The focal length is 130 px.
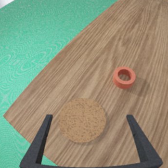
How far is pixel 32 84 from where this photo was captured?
290mm

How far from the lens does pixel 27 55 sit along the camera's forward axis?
4.875 feet

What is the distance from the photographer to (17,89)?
47.46 inches

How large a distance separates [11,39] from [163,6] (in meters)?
2.092

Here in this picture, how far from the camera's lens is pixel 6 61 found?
1467 mm

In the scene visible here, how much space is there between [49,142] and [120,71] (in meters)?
0.210

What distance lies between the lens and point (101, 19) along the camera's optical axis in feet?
1.411

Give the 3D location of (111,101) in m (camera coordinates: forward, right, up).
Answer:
(0.251, 0.057, -0.036)

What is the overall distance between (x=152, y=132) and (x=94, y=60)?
8.39 inches

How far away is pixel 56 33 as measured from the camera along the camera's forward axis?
66.20 inches

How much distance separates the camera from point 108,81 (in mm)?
279

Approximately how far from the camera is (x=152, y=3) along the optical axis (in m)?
0.535

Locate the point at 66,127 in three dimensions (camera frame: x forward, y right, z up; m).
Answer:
(0.225, -0.032, -0.081)
